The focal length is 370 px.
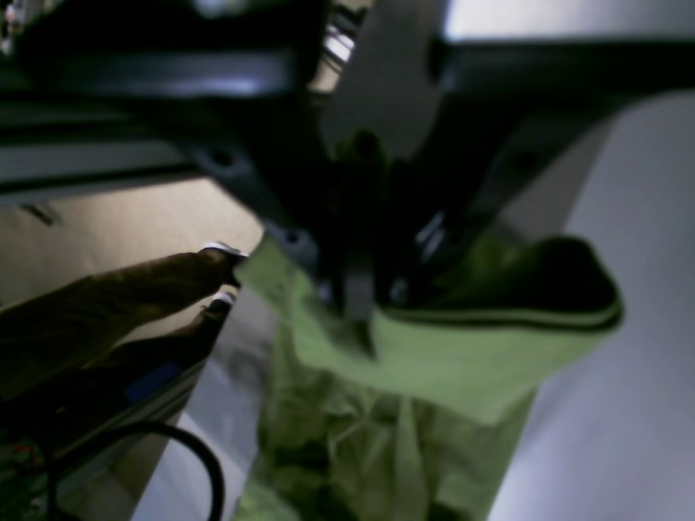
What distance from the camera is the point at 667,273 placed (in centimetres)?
16.3

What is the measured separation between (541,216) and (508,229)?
1.6 cm

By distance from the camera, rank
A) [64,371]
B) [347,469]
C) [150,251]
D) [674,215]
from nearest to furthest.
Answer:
[674,215] < [347,469] < [64,371] < [150,251]

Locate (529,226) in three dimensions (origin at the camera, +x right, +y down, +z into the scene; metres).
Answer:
(0.092, -0.017, 0.183)

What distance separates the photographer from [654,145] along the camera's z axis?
153 millimetres

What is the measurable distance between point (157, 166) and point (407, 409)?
0.240m

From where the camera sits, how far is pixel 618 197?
0.537ft

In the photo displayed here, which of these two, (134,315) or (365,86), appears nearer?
(365,86)

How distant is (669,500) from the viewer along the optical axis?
7.36 inches

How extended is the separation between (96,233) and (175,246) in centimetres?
43.7

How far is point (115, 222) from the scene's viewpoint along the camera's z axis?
1.539 m

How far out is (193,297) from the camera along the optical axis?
109.2 cm

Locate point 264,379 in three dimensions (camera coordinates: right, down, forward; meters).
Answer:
(-0.072, 0.102, 0.326)

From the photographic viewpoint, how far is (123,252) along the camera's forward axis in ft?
5.144

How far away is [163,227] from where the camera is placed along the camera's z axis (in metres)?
1.410

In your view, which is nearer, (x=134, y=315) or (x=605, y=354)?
(x=605, y=354)

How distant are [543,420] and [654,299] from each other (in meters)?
0.089

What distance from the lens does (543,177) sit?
17.6 centimetres

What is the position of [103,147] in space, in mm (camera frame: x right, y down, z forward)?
(-143, -66, 238)

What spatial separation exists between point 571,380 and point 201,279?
3.492ft

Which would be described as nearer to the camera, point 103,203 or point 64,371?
point 64,371

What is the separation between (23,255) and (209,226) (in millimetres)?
1290

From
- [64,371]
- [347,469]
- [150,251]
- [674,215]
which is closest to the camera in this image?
[674,215]
